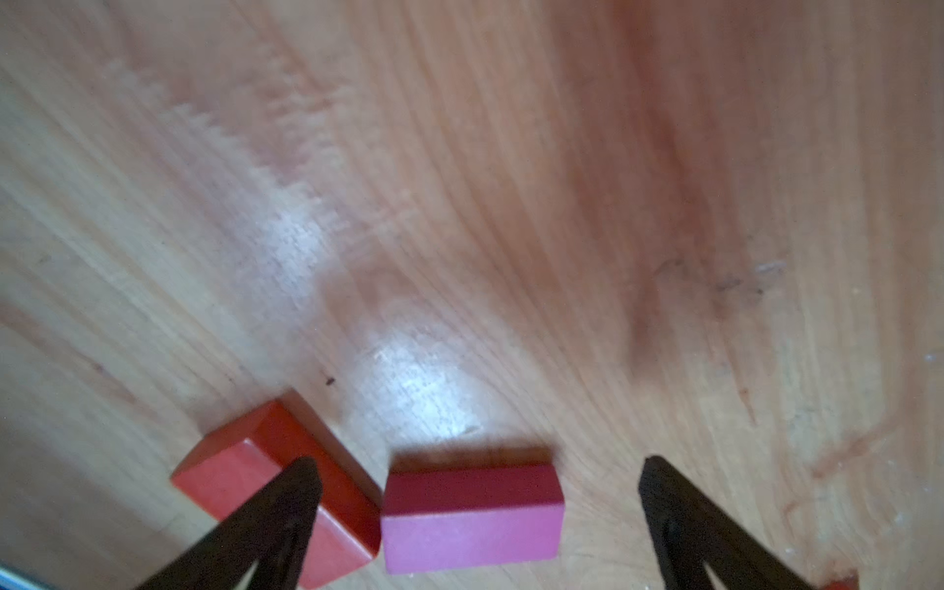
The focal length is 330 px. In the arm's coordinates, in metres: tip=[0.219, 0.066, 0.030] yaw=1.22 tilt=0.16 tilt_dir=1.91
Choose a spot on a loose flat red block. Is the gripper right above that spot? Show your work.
Loose flat red block: at (240, 475)
Where the gripper would land: (470, 425)
Gap right in the picture ≈ -0.066 m
Gap up in the picture ≈ 0.001 m
Picture right, in the arm's axes = (cos(yaw), sin(yaw)) = (cos(1.22), sin(1.22)) = (0.344, 0.939)
Picture up, in the arm's axes = (-sin(yaw), cos(yaw)) = (-0.939, 0.344)
Move = gap right * picture right + gap up * picture up = -0.066 * (0.344, 0.939) + 0.001 * (-0.939, 0.344) = (-0.024, -0.062) m
Target = tip + move = (0.219, 0.066) + (-0.024, -0.062) = (0.195, 0.004) m
Length of the move = sqrt((-0.024)^2 + (-0.062)^2) = 0.066 m
Lined up (within 0.02 m)? 0.066 >= 0.02, so no
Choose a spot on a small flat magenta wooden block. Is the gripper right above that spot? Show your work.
Small flat magenta wooden block: at (472, 515)
Where the gripper would land: (470, 425)
Gap right in the picture ≈ -0.001 m
Gap up in the picture ≈ -0.024 m
Picture right, in the arm's axes = (cos(yaw), sin(yaw)) = (cos(1.22), sin(1.22)) = (0.344, 0.939)
Picture up, in the arm's axes = (-sin(yaw), cos(yaw)) = (-0.939, 0.344)
Move = gap right * picture right + gap up * picture up = -0.001 * (0.344, 0.939) + (-0.024) * (-0.939, 0.344) = (0.022, -0.009) m
Target = tip + move = (0.219, 0.066) + (0.022, -0.009) = (0.241, 0.057) m
Length of the move = sqrt(0.022^2 + (-0.009)^2) = 0.024 m
Lined up (within 0.02 m)? 0.024 >= 0.02, so no
